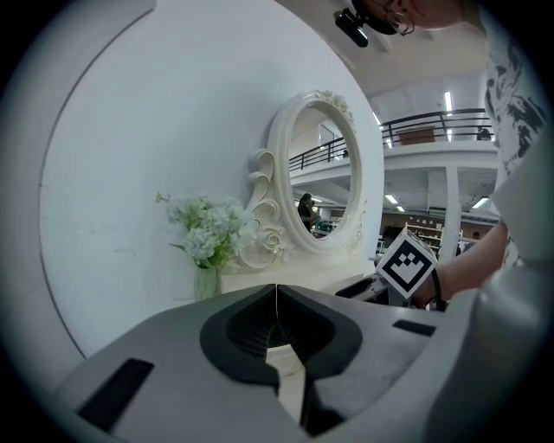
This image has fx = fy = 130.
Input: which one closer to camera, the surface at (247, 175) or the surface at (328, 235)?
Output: The nearer one is the surface at (247, 175).
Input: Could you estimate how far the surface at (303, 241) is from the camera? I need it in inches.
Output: 15.9 in from the camera.
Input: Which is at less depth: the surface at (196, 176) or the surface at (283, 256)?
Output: The surface at (196, 176), I think.
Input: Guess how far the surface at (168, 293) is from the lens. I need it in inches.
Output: It's 10.1 in away.
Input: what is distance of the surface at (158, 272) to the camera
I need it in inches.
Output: The camera is 9.6 in from the surface at (158, 272).
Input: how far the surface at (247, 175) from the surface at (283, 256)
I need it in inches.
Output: Just about 10.1 in.
